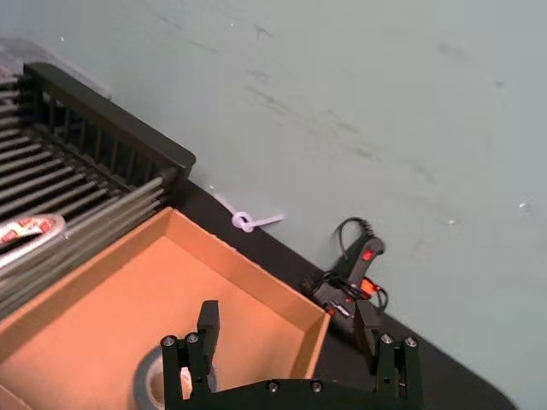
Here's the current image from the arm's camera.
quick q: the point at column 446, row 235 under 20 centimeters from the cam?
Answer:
nope
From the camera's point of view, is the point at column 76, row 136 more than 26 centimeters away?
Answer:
yep
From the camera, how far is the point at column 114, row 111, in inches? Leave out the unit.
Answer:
14.1
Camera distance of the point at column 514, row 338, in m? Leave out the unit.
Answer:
0.377
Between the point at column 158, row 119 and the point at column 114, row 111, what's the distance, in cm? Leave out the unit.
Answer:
9.8
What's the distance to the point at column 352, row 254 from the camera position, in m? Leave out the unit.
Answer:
0.385
